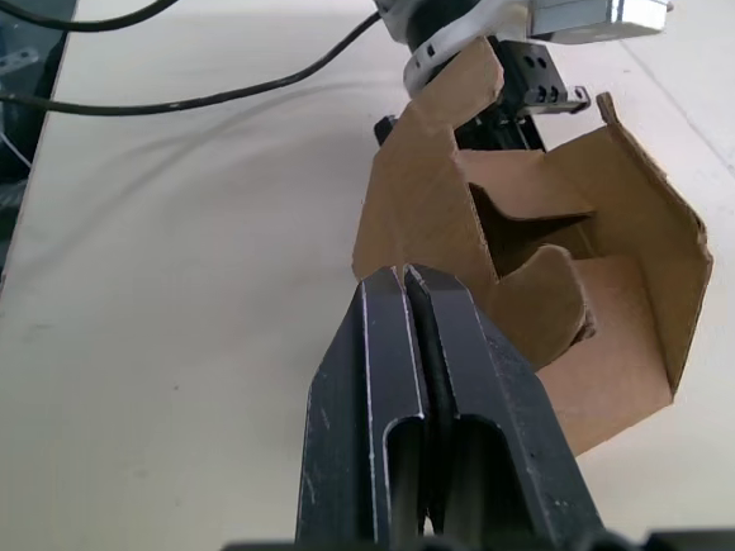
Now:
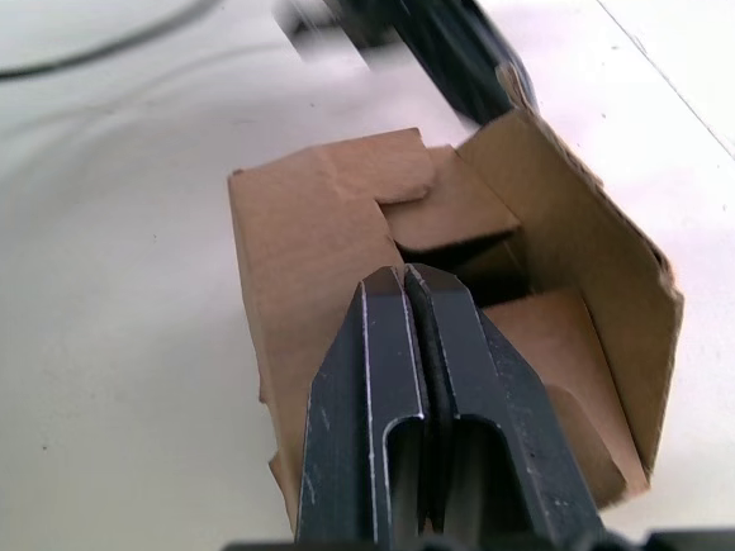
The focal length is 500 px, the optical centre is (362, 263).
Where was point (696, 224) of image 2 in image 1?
hidden
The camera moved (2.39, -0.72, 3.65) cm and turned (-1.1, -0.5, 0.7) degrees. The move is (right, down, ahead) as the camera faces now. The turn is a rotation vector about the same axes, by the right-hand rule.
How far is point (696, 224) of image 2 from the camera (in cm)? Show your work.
In image 1: hidden, so can't triangulate
Depth: about 22.3 cm
